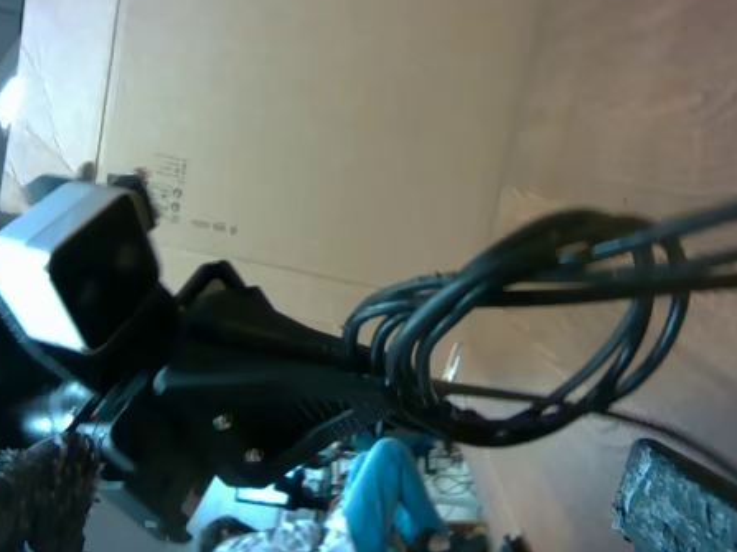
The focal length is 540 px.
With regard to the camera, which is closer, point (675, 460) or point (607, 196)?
point (675, 460)

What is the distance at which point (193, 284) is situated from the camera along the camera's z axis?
0.232m

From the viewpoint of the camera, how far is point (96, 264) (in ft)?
0.570

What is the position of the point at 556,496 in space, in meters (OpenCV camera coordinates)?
(0.183, 0.215, 0.523)

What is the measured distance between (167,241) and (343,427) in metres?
0.859

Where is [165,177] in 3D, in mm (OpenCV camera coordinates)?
(-358, -175, 937)

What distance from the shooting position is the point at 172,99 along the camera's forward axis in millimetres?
908

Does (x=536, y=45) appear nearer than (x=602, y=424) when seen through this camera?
No

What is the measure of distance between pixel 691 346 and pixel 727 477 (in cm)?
9.0

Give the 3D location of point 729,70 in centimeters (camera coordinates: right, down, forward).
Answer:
(27.0, -15.4, 39.5)

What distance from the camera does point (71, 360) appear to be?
0.618 feet

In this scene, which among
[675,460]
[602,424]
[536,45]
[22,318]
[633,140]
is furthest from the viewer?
[536,45]

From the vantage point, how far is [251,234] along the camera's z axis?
37.75 inches

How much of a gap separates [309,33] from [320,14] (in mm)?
37

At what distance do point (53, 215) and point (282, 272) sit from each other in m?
0.807

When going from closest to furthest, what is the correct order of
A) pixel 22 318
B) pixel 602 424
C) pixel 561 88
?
pixel 22 318
pixel 602 424
pixel 561 88

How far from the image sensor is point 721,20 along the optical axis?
0.414 metres

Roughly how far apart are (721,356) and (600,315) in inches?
6.01

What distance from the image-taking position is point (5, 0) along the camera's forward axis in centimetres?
263.2

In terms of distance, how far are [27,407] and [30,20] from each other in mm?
907

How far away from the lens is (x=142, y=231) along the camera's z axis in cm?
19.2

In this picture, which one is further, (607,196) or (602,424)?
(607,196)

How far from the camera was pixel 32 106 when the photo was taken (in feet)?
2.982
